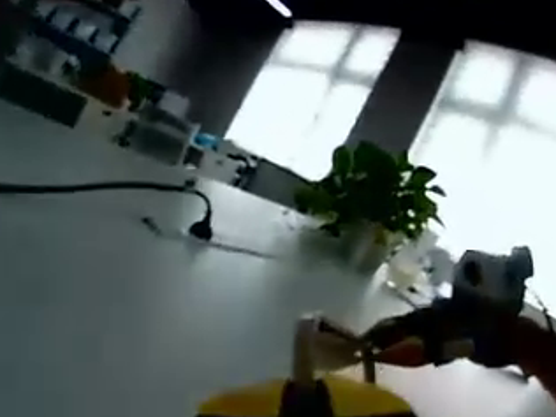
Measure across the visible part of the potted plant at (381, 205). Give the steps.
Physical size ~ 36.4 cm
Edge pixels: (333, 157), (414, 238)
Size in pixels = sqrt((414 - 333)**2 + (238 - 157)**2) = 115 px
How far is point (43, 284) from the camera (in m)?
0.20
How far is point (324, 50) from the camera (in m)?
3.53
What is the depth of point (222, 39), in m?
4.60
